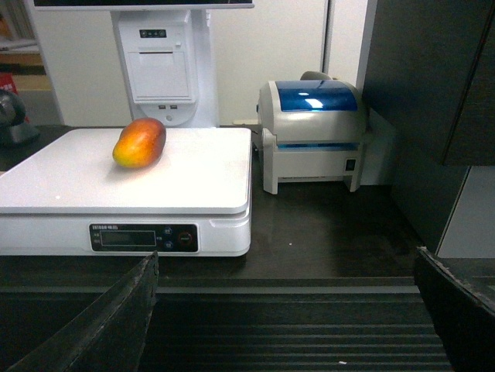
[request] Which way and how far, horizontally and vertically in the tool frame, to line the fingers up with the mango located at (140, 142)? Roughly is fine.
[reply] left 169 millimetres, down 86 millimetres
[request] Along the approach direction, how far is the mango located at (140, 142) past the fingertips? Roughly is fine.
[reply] approximately 327 millimetres
